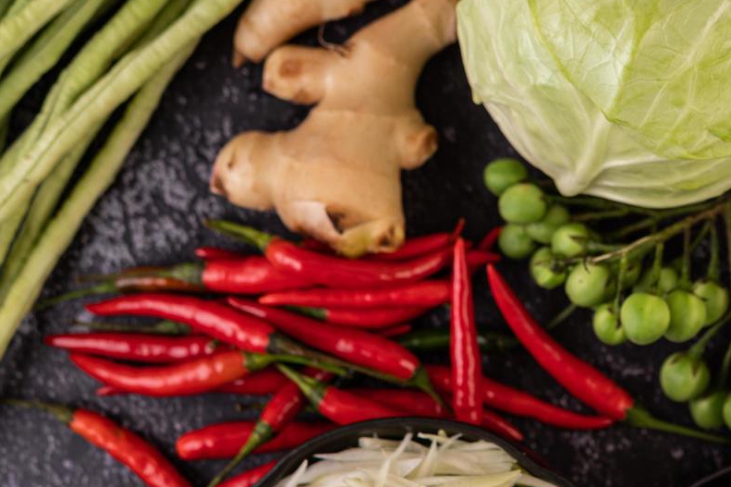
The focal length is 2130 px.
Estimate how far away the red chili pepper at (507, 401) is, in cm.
84.6
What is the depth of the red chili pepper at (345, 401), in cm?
83.6
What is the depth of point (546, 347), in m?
0.84
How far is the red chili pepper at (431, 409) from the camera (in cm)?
84.8
